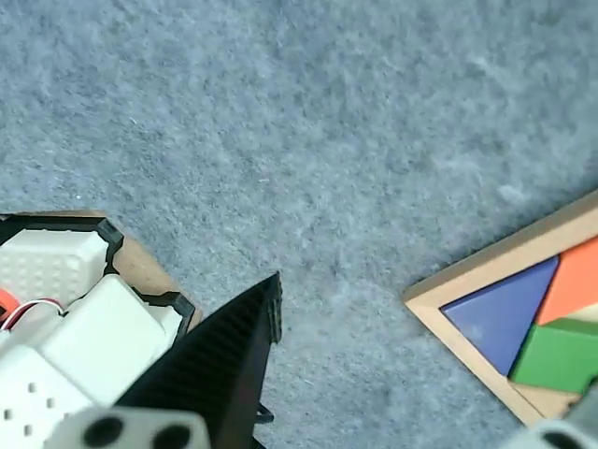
> Which is closer to the camera if you compare the spot at (x=503, y=344) and the spot at (x=231, y=424)?
1: the spot at (x=231, y=424) 2: the spot at (x=503, y=344)
1
> What's the z-distance of the spot at (x=261, y=149) from the camera?
1: 0.160 m 2: 0.242 m
1
> How far from the camera would you say the spot at (x=24, y=155) is?
1: 0.190 m 2: 0.101 m
1
> For the spot at (x=274, y=108) and the spot at (x=491, y=91), how much farther from the camera is the first?
1: 0.076 m 2: 0.020 m 3: 0.039 m
2
